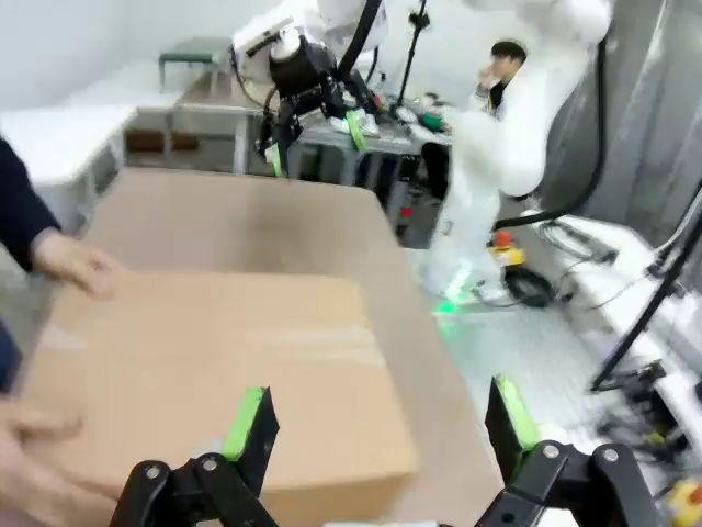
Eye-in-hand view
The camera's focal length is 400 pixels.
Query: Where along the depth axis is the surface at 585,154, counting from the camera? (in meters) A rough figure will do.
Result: ~2.84 meters
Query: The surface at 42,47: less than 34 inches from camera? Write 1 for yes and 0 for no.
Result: 0
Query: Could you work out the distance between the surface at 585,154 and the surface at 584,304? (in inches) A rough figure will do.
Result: ~103 inches
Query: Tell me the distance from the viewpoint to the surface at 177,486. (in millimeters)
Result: ~90 millimeters
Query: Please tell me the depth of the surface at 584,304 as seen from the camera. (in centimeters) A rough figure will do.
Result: ~87 centimeters
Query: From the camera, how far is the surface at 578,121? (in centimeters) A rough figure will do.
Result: ~280 centimeters
